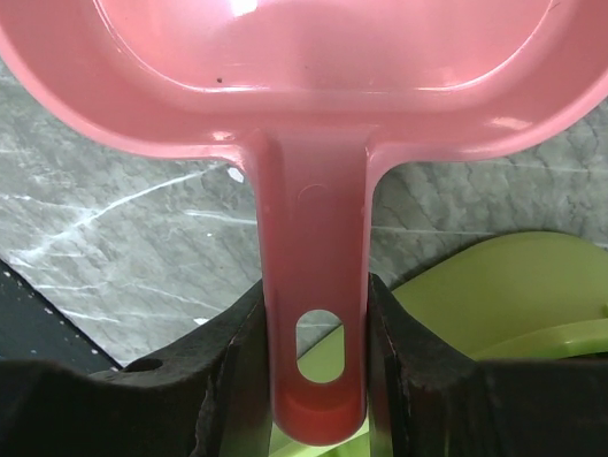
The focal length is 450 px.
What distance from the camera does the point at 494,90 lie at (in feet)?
0.364

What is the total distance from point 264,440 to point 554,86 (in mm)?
108

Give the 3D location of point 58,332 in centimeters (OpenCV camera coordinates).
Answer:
(-14.3, 6.0, 27.3)

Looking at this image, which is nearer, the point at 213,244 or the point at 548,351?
the point at 548,351

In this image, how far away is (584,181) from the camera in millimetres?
184

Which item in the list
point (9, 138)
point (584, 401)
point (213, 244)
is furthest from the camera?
point (213, 244)

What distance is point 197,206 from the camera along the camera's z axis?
0.674ft

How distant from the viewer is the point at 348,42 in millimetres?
114

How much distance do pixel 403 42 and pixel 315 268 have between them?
0.061 m

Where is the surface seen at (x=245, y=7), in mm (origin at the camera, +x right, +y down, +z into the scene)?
(-15, -56, 114)

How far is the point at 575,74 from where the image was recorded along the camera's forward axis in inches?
3.71

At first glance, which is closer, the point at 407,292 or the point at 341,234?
the point at 341,234

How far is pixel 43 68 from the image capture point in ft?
0.331

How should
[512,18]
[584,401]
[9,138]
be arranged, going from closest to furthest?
1. [584,401]
2. [512,18]
3. [9,138]

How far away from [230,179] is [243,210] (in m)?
0.017

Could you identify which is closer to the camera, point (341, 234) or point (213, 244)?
point (341, 234)

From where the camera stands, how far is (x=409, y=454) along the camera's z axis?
60mm

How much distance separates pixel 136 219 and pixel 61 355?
13.3 cm

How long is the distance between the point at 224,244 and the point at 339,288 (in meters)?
0.117

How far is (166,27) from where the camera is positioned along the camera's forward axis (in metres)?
0.118

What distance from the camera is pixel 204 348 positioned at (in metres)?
0.086

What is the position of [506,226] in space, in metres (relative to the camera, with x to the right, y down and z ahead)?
(0.094, -0.001, 0.203)

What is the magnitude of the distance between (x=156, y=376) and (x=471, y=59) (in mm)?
101
